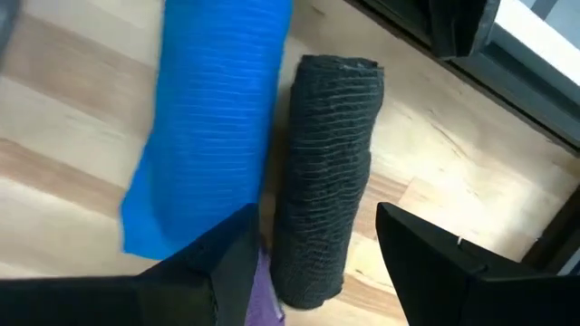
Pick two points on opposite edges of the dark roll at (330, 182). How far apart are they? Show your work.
True size ~ 3.4 cm
Edges: (283, 176), (364, 188)
Size in pixels = sqrt((364 - 283)**2 + (188 - 176)**2) = 82 px
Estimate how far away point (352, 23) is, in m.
0.133
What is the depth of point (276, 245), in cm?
12.0
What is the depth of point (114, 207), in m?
0.142
